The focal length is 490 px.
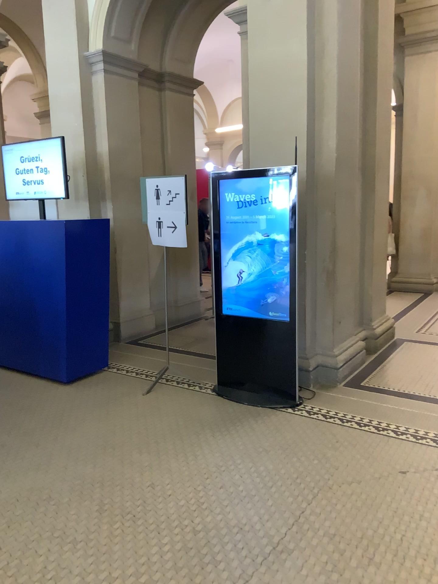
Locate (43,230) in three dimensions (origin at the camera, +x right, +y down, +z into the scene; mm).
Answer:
(-1513, -513, 4168)

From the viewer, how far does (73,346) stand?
438 cm

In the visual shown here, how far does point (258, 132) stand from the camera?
13.6ft

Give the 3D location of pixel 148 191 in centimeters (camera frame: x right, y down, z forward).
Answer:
(-60, -82, 405)

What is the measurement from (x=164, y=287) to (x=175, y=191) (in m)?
0.82

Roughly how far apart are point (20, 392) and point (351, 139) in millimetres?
3632

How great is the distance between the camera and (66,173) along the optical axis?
4.49 metres

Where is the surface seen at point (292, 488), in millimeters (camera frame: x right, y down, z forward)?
(396, 1086, 2668)

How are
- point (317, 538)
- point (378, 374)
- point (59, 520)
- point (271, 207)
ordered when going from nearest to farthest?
point (317, 538) < point (59, 520) < point (271, 207) < point (378, 374)

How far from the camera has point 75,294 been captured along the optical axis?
14.2 feet

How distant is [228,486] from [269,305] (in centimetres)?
153

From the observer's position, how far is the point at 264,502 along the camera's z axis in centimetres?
255

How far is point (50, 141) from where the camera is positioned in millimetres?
4371

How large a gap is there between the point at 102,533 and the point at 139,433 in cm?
104

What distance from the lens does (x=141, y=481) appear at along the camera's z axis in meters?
2.77

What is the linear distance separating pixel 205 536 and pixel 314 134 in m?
3.04

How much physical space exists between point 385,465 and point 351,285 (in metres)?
2.14

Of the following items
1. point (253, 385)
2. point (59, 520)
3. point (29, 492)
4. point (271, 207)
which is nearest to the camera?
point (59, 520)

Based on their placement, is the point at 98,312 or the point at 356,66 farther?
the point at 98,312

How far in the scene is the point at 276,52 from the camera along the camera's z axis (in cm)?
394

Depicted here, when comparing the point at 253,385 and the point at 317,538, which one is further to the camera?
the point at 253,385

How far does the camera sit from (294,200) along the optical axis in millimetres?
3590

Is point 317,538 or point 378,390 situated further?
point 378,390
